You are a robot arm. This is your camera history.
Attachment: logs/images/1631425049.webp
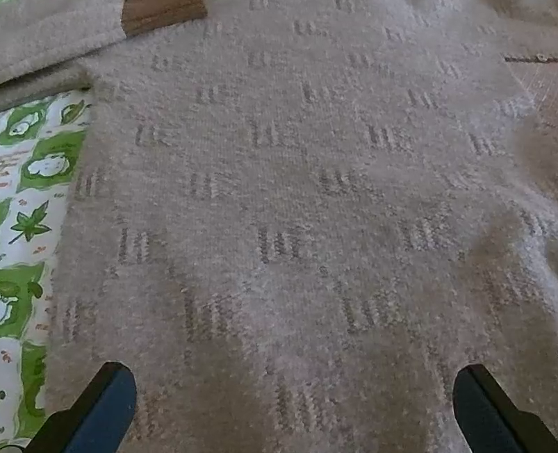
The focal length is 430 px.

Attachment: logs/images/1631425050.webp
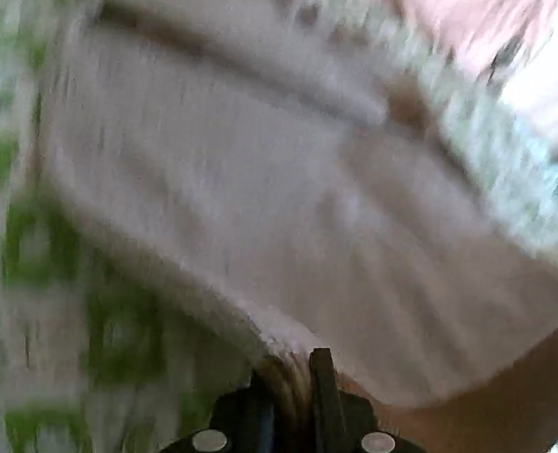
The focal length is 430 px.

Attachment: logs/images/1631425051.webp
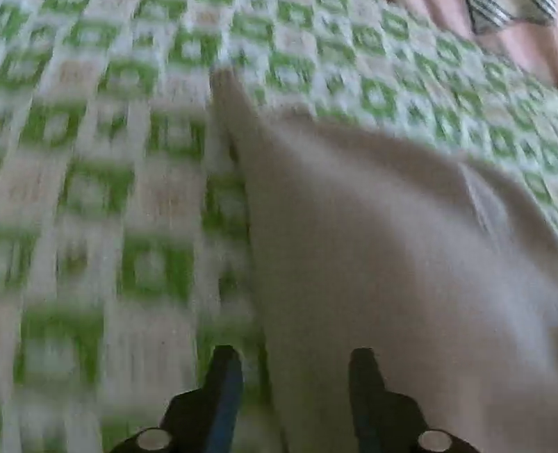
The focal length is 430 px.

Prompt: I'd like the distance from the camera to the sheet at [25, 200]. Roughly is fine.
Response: 8 inches

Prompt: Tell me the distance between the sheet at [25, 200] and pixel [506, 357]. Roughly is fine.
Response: 10 inches

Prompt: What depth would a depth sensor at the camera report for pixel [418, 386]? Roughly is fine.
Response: 6 inches

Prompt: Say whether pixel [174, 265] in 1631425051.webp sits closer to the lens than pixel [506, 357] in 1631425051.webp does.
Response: no

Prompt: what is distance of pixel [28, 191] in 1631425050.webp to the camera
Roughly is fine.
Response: 7 inches

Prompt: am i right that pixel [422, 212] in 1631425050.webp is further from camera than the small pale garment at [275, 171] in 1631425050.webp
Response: yes

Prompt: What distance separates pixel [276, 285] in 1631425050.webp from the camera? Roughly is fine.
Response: 10 inches

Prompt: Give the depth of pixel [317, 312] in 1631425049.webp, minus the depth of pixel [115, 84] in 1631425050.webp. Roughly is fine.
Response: -4 inches

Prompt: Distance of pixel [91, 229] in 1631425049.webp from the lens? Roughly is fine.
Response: 8 inches

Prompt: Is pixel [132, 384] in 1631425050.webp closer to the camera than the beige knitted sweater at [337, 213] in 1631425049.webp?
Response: yes

